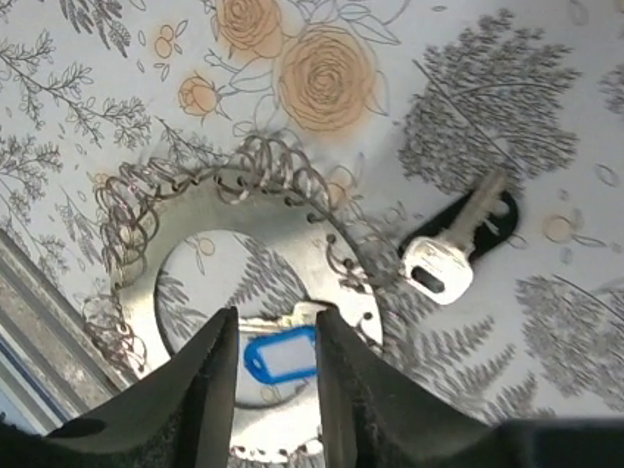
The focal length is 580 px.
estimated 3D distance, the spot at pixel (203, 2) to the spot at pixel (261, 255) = 10.6 centimeters
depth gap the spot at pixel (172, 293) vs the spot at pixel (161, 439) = 20.7 centimeters
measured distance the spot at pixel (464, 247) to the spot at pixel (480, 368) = 4.8 centimeters
